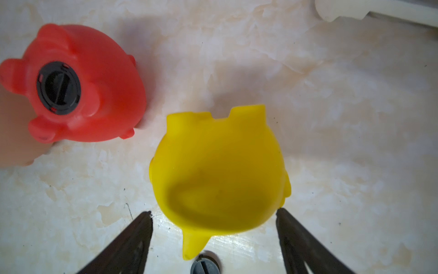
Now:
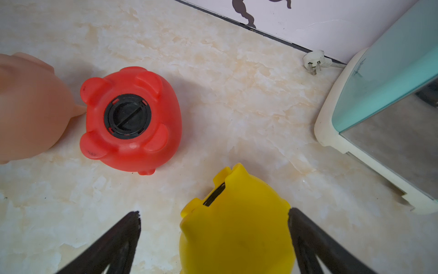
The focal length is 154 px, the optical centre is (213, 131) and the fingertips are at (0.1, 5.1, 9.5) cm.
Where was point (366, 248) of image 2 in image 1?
[399, 135]
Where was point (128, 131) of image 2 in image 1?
[67, 104]
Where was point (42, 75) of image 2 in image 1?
out of view
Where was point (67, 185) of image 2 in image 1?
[82, 165]
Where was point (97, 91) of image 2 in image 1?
[15, 75]
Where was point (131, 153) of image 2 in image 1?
[82, 124]
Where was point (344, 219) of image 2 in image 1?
[366, 110]
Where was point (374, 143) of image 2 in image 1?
out of view
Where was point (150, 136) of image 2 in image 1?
[85, 101]
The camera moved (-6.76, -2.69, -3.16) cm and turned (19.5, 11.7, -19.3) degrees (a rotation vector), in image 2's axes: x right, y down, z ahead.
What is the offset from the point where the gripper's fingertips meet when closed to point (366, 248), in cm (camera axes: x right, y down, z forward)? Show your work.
Match in image 1: (399, 135)
Lens distortion: small
Without the rotation = (399, 135) rotated by (-19.5, -11.7, 19.3) degrees = (335, 237)
Shift in x = 335 - 366 = -31 px
Pixels from centre = 335 - 213 = 122 px
Depth = (focal length * move right - pixels from centre * move ahead) / shift = (154 * (-6.76) - 122 * (-3.16)) / (-31) = (-1041.04 - (-385.52)) / (-31) = -655.52 / (-31) = 21.1 cm
Right of the camera: about 21.0 cm
Down from the camera: about 14.9 cm
Offset = (right, down, depth) - fingertips = (21.0, 14.9, 21.1) - (0.1, 5.1, 9.5) = (20.9, 9.8, 11.6) cm
Between the fingers? no
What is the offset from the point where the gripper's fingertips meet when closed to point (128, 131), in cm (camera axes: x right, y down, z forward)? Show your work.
Match in image 1: (67, 104)
Lens distortion: small
Without the rotation = (67, 104) rotated by (-19.5, -11.7, 19.3) degrees = (19, 95)
Shift in x = 19 - 128 = -109 px
Pixels from centre = 19 - 213 = -194 px
Depth = (focal length * move right - pixels from centre * move ahead) / shift = (154 * (-6.76) - (-194) * (-3.16)) / (-109) = (-1041.04 - 613.04) / (-109) = -1654.08 / (-109) = 15.2 cm
Right of the camera = (x - centre x) * depth / focal length = (128 - 213) * 15.2 / 154 = -8.4 cm
Down from the camera = (y - centre y) * depth / focal length = (131 - 131) * 15.2 / 154 = 0.0 cm
Offset = (right, down, depth) - fingertips = (-8.4, 0.0, 15.2) - (0.1, 5.1, 9.5) = (-8.5, -5.1, 5.7) cm
Between the fingers? no
